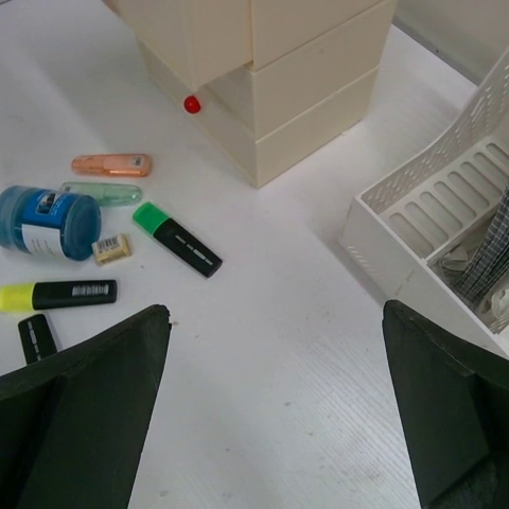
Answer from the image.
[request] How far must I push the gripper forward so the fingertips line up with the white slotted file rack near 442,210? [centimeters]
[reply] 25.7
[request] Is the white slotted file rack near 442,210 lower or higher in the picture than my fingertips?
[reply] higher
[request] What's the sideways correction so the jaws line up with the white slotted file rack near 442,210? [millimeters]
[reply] 176 to the right
